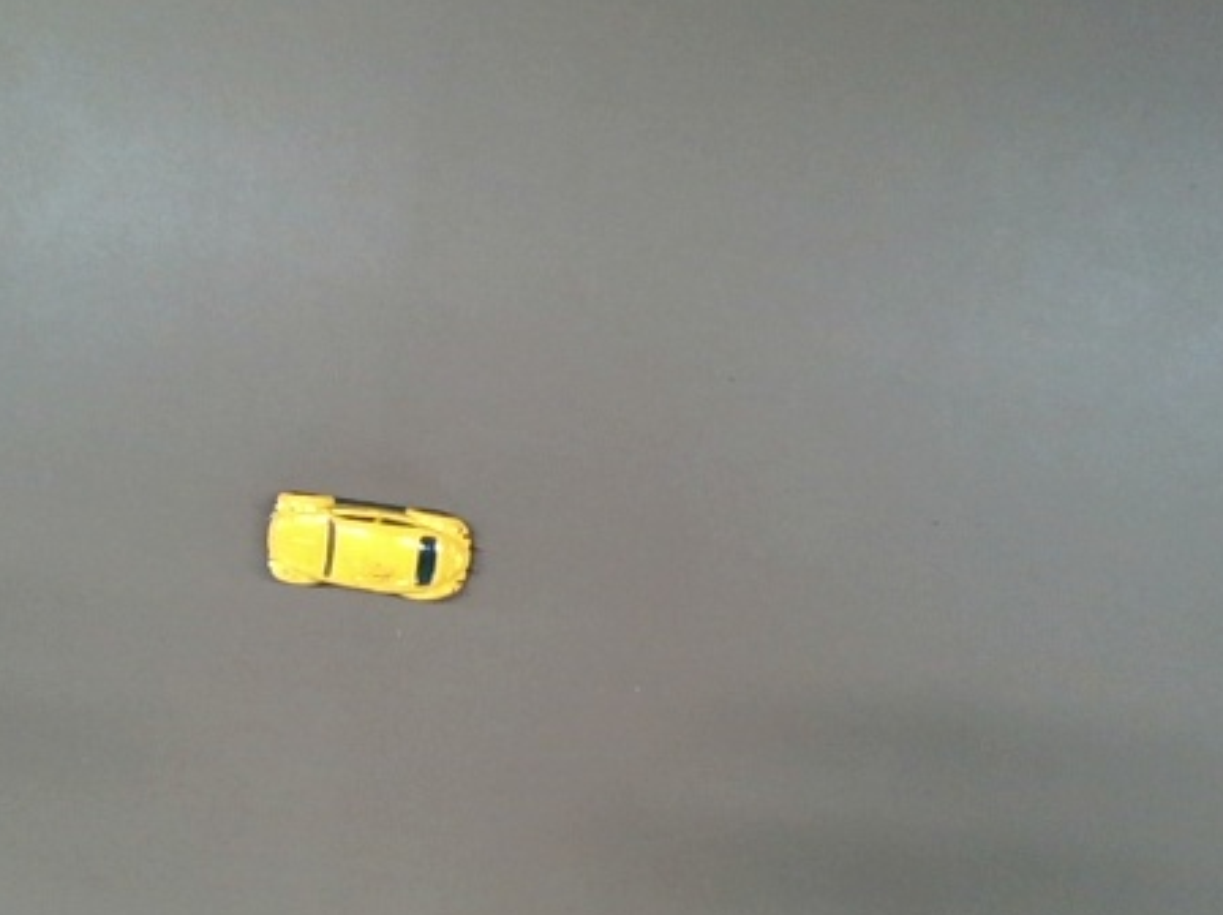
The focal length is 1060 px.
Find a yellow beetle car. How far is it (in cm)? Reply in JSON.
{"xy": [369, 548], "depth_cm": 53.8}
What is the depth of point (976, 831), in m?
0.569
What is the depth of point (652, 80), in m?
0.517
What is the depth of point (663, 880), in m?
0.589
